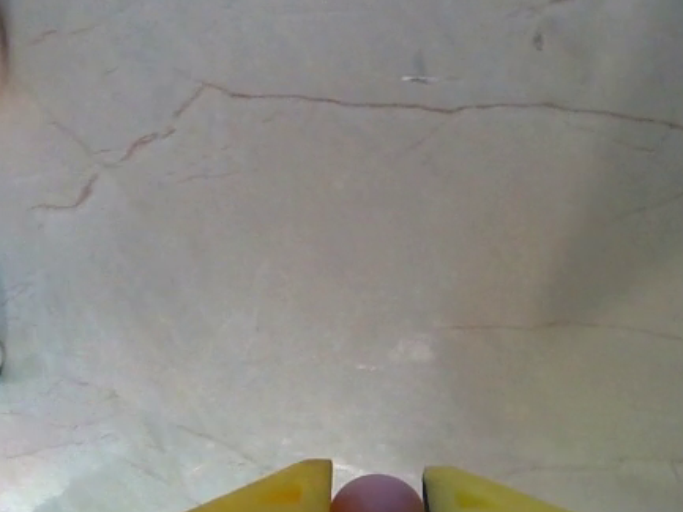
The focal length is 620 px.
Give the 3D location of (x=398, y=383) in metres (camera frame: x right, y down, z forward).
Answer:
(0.010, 0.022, 0.108)

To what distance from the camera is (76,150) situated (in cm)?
13.2

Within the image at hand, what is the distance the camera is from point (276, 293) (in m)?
0.116

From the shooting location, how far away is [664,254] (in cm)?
7.5

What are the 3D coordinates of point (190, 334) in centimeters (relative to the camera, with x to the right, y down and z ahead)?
(-3.2, 1.7, 13.5)

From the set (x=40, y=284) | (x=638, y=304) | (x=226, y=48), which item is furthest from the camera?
(x=40, y=284)

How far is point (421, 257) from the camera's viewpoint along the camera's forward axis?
95 millimetres

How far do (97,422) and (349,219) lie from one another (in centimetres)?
11.4

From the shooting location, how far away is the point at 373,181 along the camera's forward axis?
0.311ft

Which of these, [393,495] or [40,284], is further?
[40,284]

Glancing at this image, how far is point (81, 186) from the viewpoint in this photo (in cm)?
13.6

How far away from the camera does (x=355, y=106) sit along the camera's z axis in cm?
9.1

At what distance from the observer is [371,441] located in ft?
0.384

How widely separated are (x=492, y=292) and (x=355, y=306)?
0.084 ft

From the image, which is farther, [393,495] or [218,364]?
[218,364]

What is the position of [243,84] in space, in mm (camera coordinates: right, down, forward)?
(-16, -28, 101)

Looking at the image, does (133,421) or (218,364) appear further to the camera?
(133,421)

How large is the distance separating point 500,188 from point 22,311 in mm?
142

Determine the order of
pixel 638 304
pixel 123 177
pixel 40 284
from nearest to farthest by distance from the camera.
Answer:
pixel 638 304 → pixel 123 177 → pixel 40 284

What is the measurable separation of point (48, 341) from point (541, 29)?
5.94 inches

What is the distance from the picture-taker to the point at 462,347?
3.84 inches

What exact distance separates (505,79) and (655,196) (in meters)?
0.023
